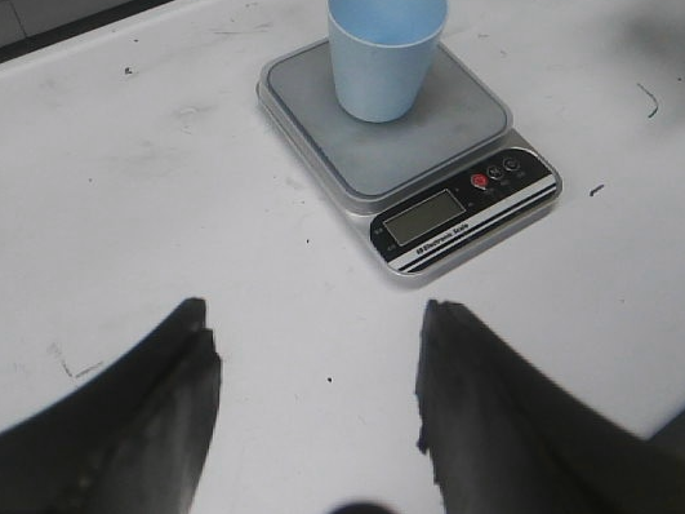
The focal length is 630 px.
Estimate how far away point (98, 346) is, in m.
0.385
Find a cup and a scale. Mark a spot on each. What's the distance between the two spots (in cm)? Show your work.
Cup: pixel (386, 8), depth ≈ 42.2 cm
Scale: pixel (435, 184), depth ≈ 43.0 cm
Offset across the image ≈ 12.2 cm
Depth offset = 43.0 - 42.2 = 0.8 cm
Straight-line distance = √(offset across the image² + depth offset²) = √(12.2² + 0.8²) = 12.2 cm
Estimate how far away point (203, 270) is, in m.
0.415
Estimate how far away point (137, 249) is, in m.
0.423
